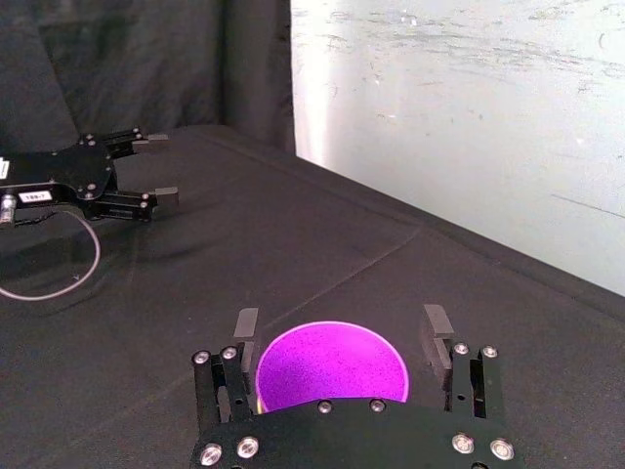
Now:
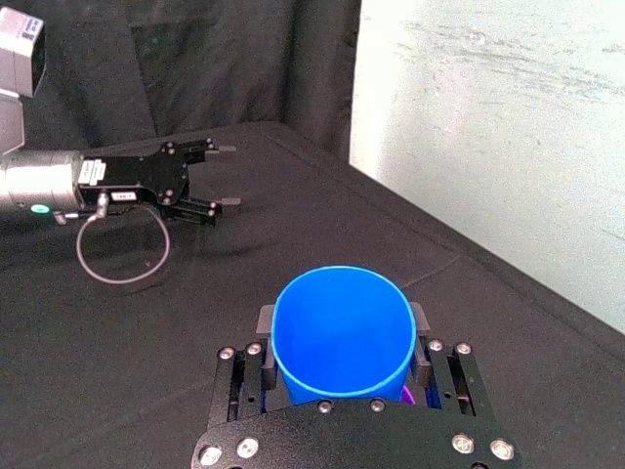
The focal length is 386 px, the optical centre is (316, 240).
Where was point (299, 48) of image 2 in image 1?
[231, 45]
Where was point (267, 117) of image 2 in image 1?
[205, 120]
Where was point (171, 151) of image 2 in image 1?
[91, 144]
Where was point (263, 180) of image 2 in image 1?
[205, 179]
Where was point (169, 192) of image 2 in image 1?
[91, 186]
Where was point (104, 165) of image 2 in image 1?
[6, 163]
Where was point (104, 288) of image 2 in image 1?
[23, 309]
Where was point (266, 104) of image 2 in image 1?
[202, 105]
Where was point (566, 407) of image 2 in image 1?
[554, 363]
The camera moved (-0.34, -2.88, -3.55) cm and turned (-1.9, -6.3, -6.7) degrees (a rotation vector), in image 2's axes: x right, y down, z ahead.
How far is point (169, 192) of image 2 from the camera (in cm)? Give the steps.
Match in image 1: (91, 186)
Lens distortion: small
With the camera's turn undone = (91, 186) rotated by (1.9, 6.3, 6.7) degrees = (151, 154)
Shift in y = 154 − 192 = -38 px
Pixels from centre = 154 − 240 = -86 px
Depth = (focal length × move down − pixels from centre × move ahead) / shift = (386 × (-2.88) − (-86) × (-3.55)) / (-38) = (-1111.68 − 305.3) / (-38) = -1416.98 / (-38) = 37.3 cm
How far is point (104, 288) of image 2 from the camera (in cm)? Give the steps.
Match in image 1: (23, 309)
Lens distortion: small
With the camera's turn undone = (23, 309) rotated by (1.9, 6.3, 6.7) degrees = (81, 262)
Shift in y = 262 − 288 = -26 px
Pixels from centre = 262 − 240 = 22 px
Depth = (focal length × move down − pixels from centre × move ahead) / shift = (386 × (-2.88) − 22 × (-3.55)) / (-26) = (-1111.68 − (-78.1)) / (-26) = -1033.58 / (-26) = 39.8 cm
